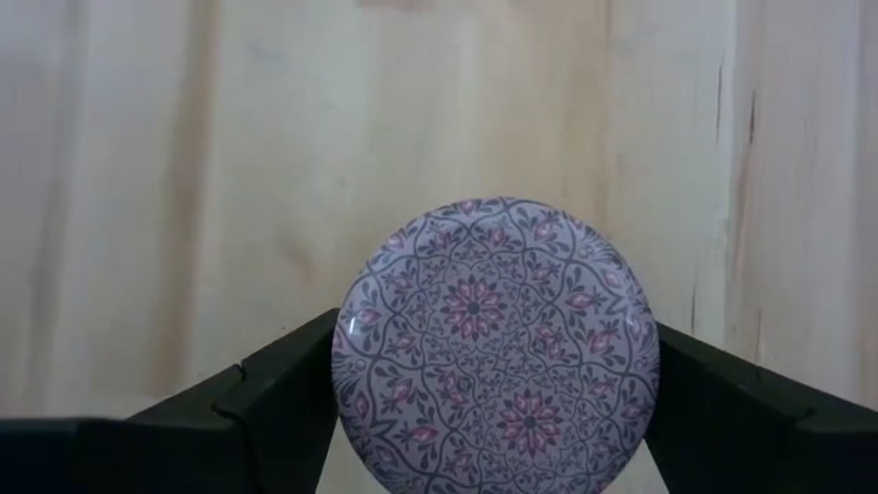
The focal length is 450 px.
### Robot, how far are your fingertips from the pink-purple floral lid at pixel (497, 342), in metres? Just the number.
0.030

